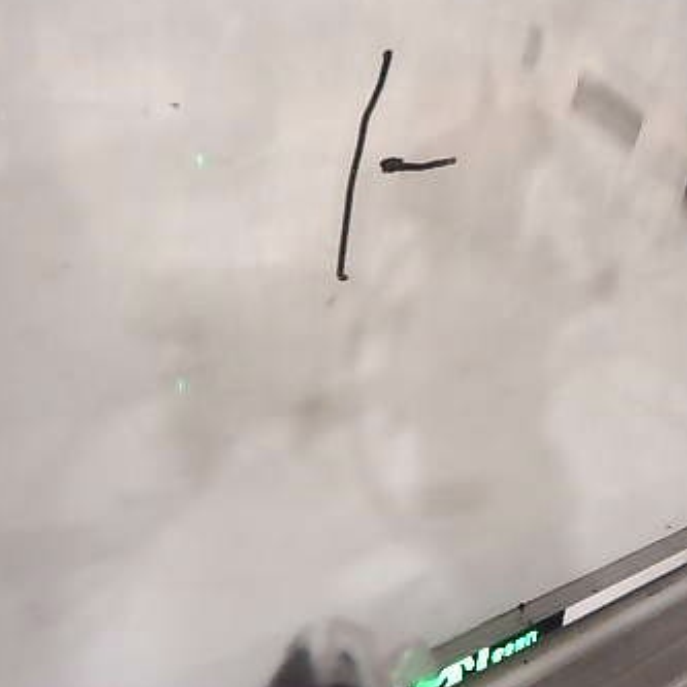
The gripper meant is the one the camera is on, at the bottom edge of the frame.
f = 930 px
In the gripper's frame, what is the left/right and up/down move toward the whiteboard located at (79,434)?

10.0cm to the left and 10.8cm down

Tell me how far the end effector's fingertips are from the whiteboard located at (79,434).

About 23.6cm

